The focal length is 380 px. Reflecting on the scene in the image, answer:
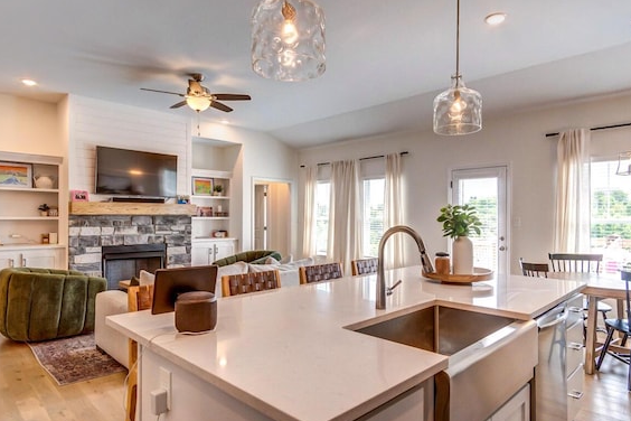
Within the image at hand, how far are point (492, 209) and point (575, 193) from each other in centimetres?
108

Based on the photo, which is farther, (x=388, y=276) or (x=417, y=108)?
(x=417, y=108)

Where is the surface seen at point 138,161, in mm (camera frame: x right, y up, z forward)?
(-2758, 757, 5967)

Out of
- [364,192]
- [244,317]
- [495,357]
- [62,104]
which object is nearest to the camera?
[495,357]

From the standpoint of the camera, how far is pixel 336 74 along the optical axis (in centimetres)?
462

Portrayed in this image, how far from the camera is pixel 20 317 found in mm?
3877

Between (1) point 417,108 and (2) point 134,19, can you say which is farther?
(1) point 417,108

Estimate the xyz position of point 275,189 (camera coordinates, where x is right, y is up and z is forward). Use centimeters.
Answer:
(-93, 49, 902)

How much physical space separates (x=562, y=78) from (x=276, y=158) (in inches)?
206

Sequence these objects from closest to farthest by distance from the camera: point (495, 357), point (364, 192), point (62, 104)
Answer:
point (495, 357)
point (62, 104)
point (364, 192)

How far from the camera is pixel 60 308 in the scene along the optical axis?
402cm

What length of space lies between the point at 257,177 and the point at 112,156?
9.09 ft

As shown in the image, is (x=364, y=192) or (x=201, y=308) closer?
(x=201, y=308)

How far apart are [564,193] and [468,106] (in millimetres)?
2946

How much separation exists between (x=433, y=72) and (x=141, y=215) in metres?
4.73

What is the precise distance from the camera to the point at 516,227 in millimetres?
5297

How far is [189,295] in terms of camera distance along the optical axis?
1.39 m

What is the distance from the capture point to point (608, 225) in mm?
4576

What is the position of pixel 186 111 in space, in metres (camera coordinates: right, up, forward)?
(-2.13, 1.63, 6.32)

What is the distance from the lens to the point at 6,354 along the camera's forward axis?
12.1 feet

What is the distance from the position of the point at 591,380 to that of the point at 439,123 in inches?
99.1

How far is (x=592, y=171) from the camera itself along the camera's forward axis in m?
4.71

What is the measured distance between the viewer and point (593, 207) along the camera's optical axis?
470cm
